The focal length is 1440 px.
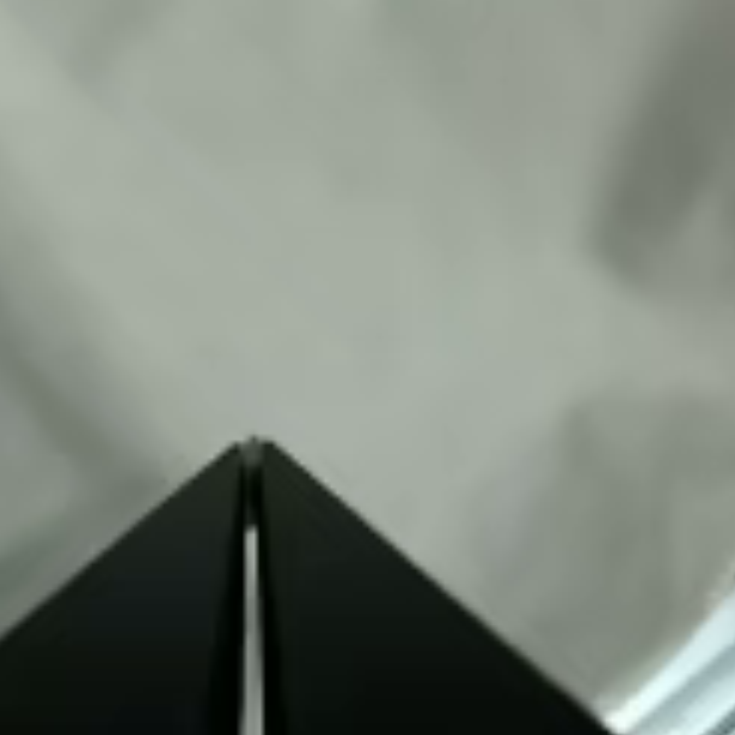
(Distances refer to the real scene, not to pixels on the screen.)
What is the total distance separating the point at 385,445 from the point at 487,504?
3.1cm

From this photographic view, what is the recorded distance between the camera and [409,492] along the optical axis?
0.929 feet

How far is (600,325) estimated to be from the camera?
0.30 meters

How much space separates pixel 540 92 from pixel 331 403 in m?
0.07

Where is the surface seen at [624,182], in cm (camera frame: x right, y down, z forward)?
(5.1, -3.7, 29.2)

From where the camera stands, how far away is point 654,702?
0.34 meters

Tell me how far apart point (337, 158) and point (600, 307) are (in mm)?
73

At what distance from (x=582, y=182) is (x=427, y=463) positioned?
0.06 m

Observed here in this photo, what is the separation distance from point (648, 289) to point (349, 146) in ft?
0.27

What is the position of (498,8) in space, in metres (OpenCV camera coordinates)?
(0.024, -0.066, 0.263)

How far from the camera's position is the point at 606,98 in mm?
283

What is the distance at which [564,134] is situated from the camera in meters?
0.28

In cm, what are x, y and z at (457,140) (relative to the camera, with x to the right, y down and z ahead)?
(1.6, -4.2, 26.6)

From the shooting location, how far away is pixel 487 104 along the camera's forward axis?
268mm

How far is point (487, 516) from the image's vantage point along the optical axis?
0.30 m

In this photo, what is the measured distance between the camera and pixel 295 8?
0.24 metres

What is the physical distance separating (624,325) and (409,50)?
81mm

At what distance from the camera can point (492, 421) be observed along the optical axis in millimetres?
290
